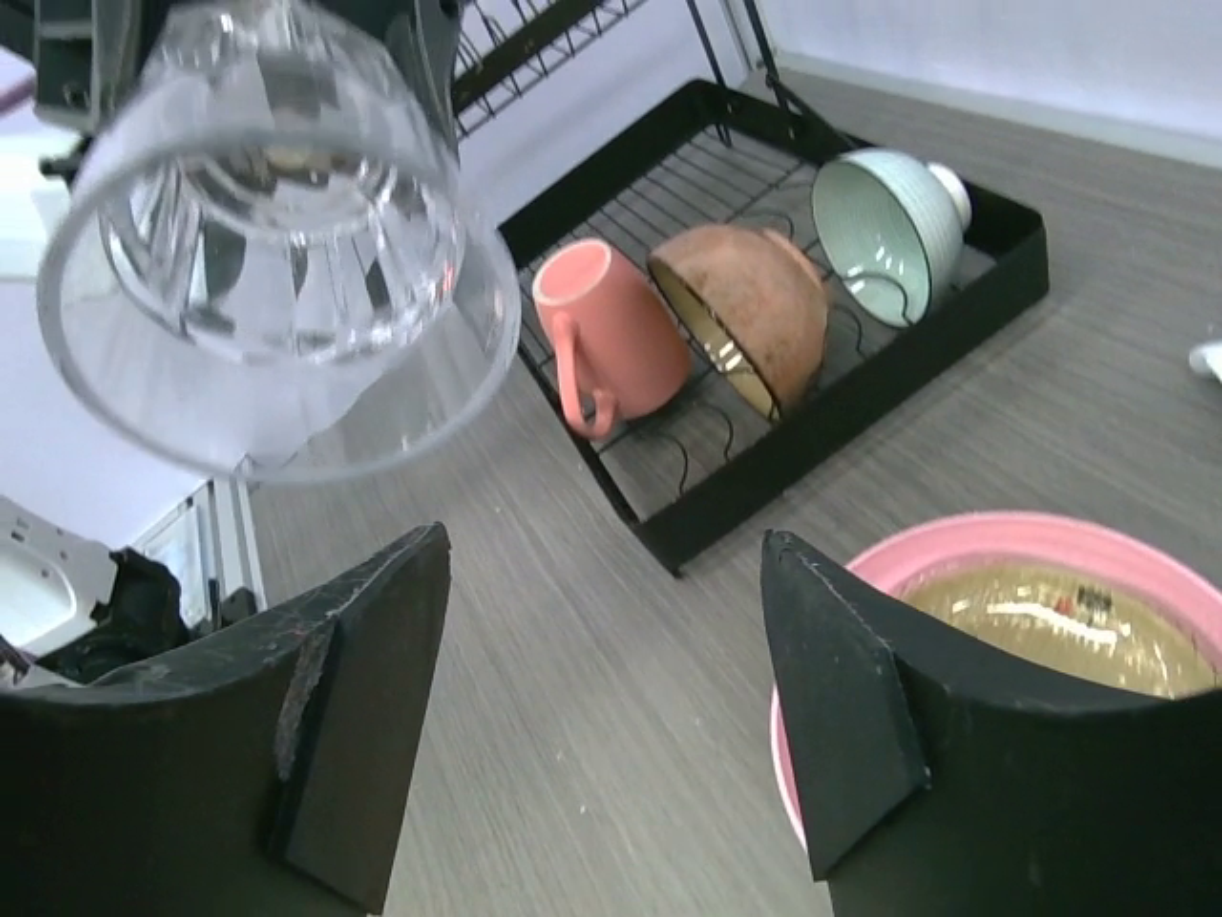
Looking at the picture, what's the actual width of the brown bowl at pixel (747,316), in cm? Just about 10.5 cm.
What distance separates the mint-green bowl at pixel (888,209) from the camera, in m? Roughly 0.442 m.
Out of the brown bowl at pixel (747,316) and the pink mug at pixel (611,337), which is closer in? The brown bowl, I think.
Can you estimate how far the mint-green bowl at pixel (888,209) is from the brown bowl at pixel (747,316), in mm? About 131 mm, straight-line.
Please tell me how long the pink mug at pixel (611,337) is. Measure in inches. around 4.8 in
